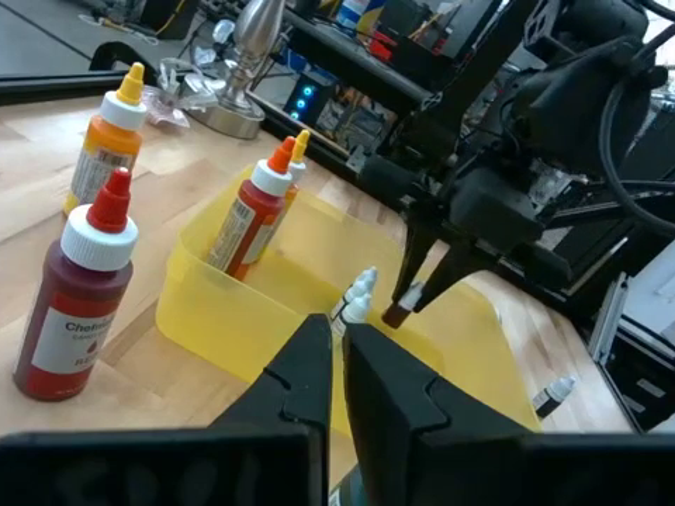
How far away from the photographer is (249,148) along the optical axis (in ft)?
2.13

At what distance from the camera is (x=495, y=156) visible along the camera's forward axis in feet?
1.14

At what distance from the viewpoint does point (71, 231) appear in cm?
17.6

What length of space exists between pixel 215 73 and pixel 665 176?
721 millimetres

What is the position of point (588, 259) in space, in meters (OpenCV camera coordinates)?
(0.436, 0.011, 0.831)

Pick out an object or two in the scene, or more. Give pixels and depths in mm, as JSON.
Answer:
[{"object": "orange bottle", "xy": [111, 139], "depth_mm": 297}, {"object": "red-orange bottle", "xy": [256, 210], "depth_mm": 335}, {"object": "dark red bottle", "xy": [83, 287], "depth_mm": 179}]

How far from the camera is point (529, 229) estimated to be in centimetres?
32.1

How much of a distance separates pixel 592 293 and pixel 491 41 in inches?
18.30

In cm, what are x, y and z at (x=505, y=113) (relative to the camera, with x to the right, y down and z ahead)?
(12.2, -10.2, 34.4)

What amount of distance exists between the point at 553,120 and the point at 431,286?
0.16m

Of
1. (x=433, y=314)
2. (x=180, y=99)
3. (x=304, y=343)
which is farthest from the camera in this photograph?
(x=180, y=99)

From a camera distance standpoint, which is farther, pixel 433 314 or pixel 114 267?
pixel 433 314

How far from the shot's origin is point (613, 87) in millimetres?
275

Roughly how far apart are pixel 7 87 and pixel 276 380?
47.1 centimetres

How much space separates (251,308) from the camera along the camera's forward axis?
261mm

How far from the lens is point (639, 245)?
0.77m

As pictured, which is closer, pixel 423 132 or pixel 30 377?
pixel 30 377

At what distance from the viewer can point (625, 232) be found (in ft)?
2.60
